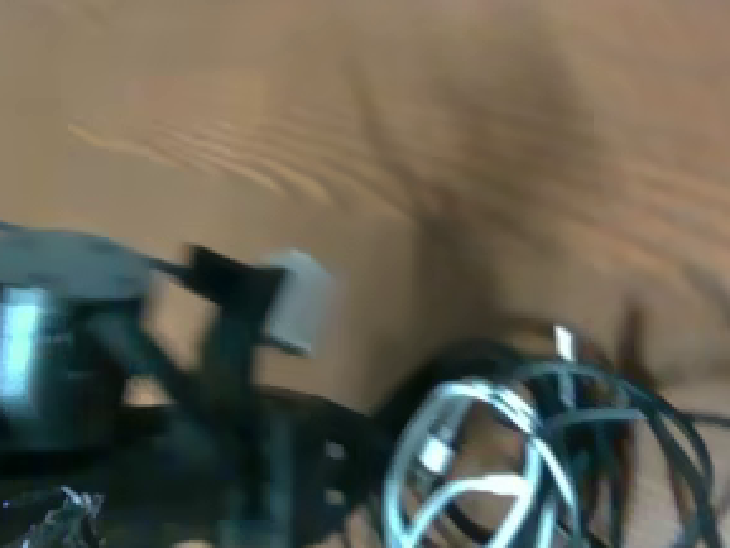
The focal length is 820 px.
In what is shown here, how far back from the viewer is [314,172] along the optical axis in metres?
0.532

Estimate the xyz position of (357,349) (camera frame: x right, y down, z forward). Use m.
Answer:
(-0.003, 0.043, 0.465)

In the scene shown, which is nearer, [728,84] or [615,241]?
[728,84]

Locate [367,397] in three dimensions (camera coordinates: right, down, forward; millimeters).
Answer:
(2, 68, 451)

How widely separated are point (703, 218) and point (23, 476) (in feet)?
0.896

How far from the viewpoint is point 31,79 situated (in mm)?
880

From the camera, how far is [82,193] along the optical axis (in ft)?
2.643

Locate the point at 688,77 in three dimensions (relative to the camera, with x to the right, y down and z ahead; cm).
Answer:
(14.0, -8.5, 34.4)

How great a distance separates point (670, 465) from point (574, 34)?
0.692ft

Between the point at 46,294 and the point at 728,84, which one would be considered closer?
the point at 46,294

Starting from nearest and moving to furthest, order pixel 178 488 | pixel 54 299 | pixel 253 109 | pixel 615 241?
pixel 54 299
pixel 178 488
pixel 615 241
pixel 253 109

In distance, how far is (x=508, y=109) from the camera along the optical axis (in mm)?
419

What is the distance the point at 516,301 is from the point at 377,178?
0.135m

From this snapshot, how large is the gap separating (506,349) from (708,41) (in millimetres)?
163

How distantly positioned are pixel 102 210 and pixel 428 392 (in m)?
0.459

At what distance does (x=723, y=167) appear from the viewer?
1.060ft

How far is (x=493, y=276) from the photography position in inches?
15.84

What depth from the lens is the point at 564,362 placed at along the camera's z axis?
1.153 ft

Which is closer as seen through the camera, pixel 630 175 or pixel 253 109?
pixel 630 175

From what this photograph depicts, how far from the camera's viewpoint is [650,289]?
13.28 inches

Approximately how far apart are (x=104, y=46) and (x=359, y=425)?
1.986 ft

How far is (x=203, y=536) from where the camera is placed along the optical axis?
335 millimetres

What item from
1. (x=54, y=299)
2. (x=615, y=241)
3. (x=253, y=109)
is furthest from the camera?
(x=253, y=109)
